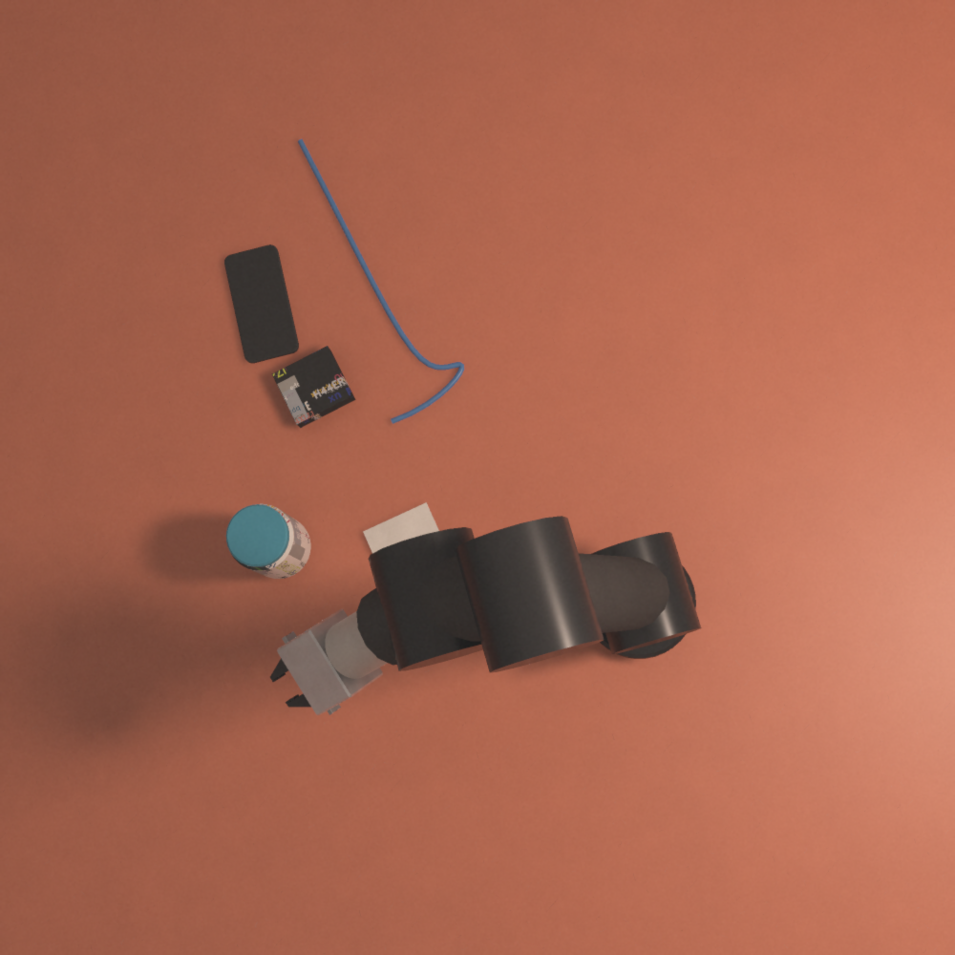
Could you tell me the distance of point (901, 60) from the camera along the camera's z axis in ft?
6.119

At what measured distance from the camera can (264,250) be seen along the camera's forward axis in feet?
6.185

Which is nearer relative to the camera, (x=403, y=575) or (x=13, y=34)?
(x=403, y=575)

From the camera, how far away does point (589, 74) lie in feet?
6.218

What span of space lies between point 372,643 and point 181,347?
0.637 meters

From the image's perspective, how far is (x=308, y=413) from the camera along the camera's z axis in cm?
183.1

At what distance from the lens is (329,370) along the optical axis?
6.027ft

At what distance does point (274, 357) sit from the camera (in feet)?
6.126

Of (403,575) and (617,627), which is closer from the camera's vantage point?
(403,575)

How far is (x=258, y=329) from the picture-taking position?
6.134 ft

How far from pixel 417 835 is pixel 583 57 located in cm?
97.7

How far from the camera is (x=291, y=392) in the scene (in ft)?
6.026

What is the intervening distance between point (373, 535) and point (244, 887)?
17.36 inches

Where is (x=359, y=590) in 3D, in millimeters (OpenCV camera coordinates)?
(-142, 136, 1817)

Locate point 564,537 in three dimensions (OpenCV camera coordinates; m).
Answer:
(0.073, 0.050, 1.262)

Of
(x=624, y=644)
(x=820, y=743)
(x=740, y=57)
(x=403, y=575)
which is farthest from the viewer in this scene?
(x=740, y=57)

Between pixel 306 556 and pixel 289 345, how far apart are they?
265 millimetres

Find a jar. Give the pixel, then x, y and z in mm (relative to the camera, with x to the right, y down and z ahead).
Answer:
(267, 541), at (-236, 72, 1703)
